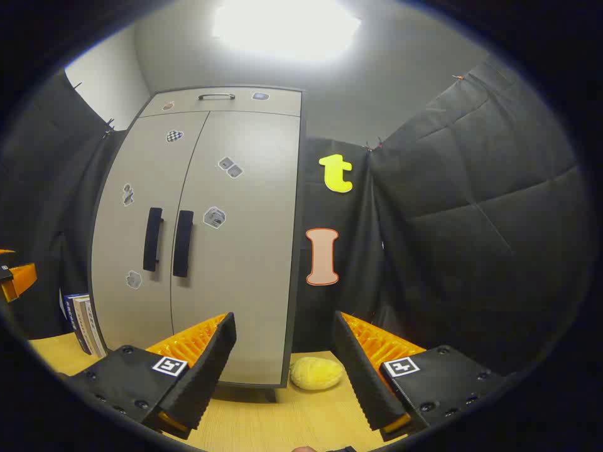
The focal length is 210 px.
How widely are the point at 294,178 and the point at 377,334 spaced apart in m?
0.389

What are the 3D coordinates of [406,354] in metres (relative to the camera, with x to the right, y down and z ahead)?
(0.057, 0.076, 0.076)

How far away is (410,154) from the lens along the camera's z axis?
2.722ft

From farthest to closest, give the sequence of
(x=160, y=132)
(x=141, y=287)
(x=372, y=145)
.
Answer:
(x=372, y=145)
(x=160, y=132)
(x=141, y=287)

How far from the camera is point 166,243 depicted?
0.356 metres

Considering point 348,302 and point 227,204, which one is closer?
point 227,204

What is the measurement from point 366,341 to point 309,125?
4.901ft

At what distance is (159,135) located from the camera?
0.393 m

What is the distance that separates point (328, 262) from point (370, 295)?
0.304 meters

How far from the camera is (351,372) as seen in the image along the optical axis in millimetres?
84

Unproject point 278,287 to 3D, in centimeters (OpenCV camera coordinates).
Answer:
(-4.4, 13.8, 38.6)

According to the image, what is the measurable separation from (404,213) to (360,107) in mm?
854

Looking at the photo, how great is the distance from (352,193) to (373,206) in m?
0.150

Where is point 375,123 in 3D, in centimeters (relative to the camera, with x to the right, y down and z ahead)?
(54.8, -83.4, 121.9)

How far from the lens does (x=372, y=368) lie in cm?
6.7

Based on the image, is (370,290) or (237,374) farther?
(370,290)

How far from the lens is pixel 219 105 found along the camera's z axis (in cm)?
44.7

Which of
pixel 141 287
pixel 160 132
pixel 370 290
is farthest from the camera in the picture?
pixel 370 290

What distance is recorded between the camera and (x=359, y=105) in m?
1.074

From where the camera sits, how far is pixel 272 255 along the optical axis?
0.395m

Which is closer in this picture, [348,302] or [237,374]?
[237,374]

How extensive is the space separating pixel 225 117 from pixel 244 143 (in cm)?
12.3

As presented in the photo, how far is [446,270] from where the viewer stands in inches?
22.73
